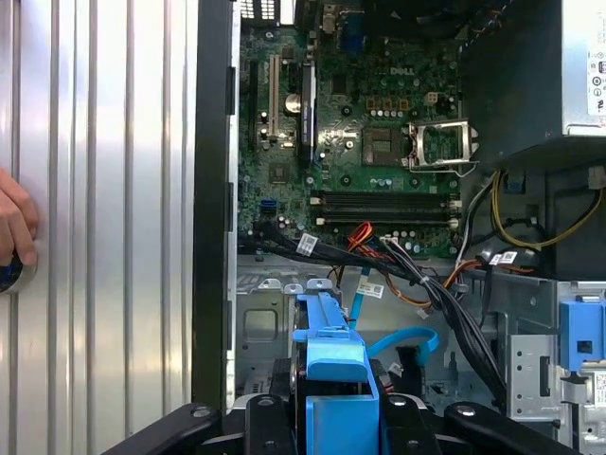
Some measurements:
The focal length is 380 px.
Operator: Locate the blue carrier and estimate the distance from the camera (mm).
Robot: column 332, row 370, 117 millimetres
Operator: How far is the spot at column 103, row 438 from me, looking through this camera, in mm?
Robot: 396 millimetres.
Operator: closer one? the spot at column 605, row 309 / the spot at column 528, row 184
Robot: The spot at column 605, row 309.
